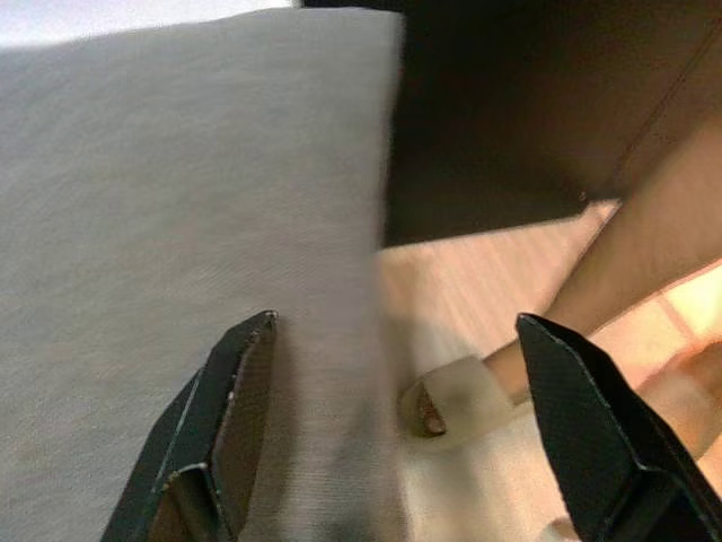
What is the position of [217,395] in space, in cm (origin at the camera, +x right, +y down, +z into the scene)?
(-2.5, 2.2, 7.8)

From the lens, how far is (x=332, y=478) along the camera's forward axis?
0.10 metres

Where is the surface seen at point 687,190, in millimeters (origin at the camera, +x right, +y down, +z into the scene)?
(265, -61, 368)

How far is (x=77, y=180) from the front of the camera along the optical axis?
0.15 meters

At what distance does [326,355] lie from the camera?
4.64 inches

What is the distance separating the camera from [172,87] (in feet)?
0.63

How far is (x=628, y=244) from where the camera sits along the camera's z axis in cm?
40.8

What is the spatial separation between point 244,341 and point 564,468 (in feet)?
0.23

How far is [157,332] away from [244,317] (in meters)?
0.02

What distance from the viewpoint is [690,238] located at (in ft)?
1.25

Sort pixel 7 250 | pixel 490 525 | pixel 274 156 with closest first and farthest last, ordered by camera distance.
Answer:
pixel 7 250 < pixel 274 156 < pixel 490 525

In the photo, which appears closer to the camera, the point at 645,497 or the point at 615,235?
the point at 645,497

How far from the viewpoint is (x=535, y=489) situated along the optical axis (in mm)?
562

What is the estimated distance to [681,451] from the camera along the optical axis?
68 mm

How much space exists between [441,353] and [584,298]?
25.6 cm

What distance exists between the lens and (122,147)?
162 millimetres

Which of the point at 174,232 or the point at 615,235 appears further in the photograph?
the point at 615,235

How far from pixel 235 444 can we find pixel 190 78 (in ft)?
0.56

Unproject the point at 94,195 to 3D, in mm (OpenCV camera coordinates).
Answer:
(-85, -22, 144)

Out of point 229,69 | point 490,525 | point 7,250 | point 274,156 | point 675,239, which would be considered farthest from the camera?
point 490,525

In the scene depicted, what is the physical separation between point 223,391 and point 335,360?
0.137 ft

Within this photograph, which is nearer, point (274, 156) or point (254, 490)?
point (254, 490)
